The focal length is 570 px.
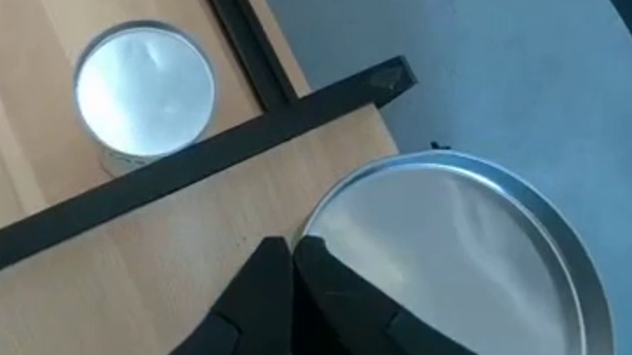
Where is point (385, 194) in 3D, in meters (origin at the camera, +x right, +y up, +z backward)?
(0.014, -0.004, -0.125)

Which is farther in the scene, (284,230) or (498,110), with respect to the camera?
(498,110)

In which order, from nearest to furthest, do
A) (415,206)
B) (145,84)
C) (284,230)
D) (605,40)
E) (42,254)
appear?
(415,206) → (42,254) → (284,230) → (145,84) → (605,40)

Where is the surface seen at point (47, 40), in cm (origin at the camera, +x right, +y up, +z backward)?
(-16.9, 8.7, -33.9)

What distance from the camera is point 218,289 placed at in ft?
0.647

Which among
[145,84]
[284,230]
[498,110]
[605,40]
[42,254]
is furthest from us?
[605,40]

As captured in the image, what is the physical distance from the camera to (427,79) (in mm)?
1313

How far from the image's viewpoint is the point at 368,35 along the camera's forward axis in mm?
1293

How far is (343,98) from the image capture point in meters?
0.192

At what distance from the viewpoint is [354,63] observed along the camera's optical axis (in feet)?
4.172

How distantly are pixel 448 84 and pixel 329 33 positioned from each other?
290 millimetres

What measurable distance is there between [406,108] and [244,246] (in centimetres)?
111.9

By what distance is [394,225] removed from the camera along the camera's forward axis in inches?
4.92

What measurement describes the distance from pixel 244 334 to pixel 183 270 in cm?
13.4

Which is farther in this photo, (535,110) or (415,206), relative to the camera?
(535,110)

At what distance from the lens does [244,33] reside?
0.360 meters

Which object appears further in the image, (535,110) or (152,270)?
(535,110)

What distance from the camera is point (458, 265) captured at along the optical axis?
0.127m

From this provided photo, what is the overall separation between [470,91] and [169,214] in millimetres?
1224

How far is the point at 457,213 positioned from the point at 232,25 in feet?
0.880

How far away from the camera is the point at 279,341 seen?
2.63 inches

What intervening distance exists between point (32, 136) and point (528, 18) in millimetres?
1323

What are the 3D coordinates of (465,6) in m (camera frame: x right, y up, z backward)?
(0.341, 0.398, -1.373)
